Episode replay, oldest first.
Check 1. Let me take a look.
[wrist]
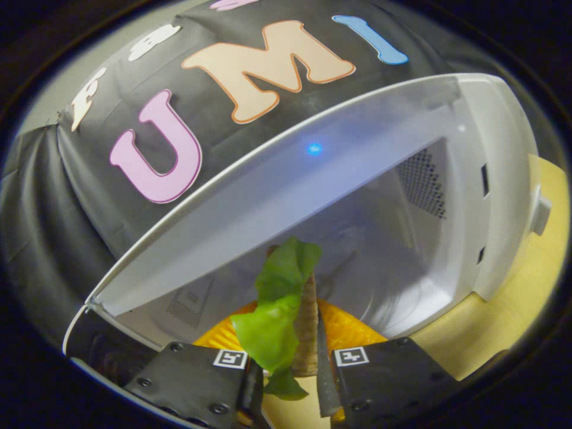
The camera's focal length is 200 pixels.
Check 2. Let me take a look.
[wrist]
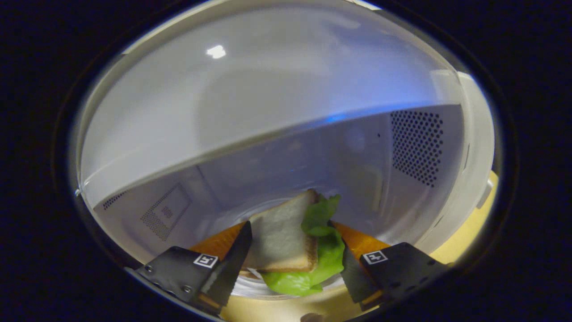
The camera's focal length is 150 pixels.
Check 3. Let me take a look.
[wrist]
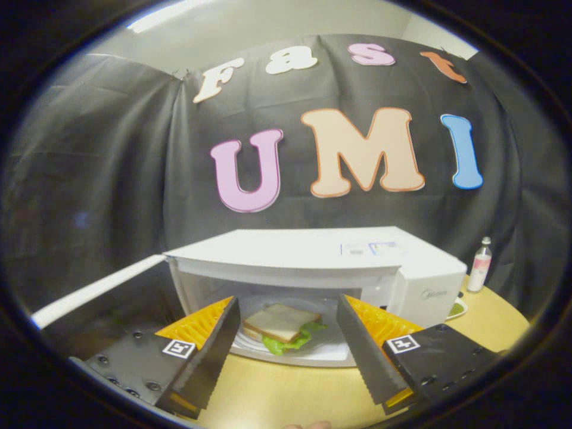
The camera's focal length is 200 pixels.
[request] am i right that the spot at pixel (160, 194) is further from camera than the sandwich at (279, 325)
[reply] yep
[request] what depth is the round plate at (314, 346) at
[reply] Somewhere near 26.7 cm.
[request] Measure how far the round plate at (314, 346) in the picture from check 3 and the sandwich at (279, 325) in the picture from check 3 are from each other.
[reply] Estimated: 8.0 cm.
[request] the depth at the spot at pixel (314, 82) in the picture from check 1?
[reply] It's 36.3 cm away.
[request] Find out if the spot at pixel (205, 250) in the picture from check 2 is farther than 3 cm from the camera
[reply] yep
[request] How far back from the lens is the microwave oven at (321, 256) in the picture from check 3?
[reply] Maybe 26.0 cm.
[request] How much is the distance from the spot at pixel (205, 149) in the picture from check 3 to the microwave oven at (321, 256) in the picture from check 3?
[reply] Looks like 67.6 cm.
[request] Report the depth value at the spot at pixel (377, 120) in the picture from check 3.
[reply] Looks like 51.8 cm.
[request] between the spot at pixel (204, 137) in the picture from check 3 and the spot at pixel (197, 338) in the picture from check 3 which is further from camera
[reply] The spot at pixel (204, 137) in the picture from check 3, by depth.
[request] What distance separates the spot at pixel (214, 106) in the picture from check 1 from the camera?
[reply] Maybe 37.3 cm.
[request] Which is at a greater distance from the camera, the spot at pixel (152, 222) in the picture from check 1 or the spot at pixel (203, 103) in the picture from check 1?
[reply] The spot at pixel (152, 222) in the picture from check 1 is the more distant one.
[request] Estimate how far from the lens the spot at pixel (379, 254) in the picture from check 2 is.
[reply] Roughly 5.8 cm.
